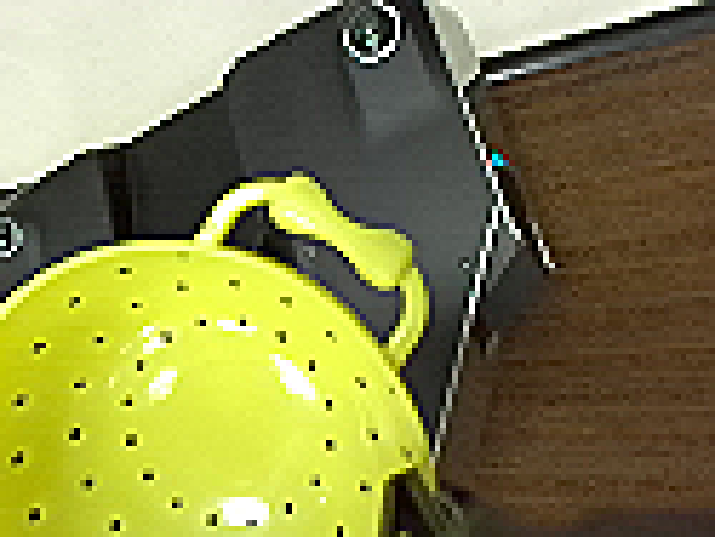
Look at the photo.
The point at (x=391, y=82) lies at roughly 47.0 cm from the camera.
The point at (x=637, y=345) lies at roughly 62.6 cm from the camera.
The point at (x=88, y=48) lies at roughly 96.0 cm from the camera.
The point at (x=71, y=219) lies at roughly 61.6 cm from the camera.
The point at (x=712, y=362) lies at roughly 60.5 cm from the camera.
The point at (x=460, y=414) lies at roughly 43.2 cm from the camera.
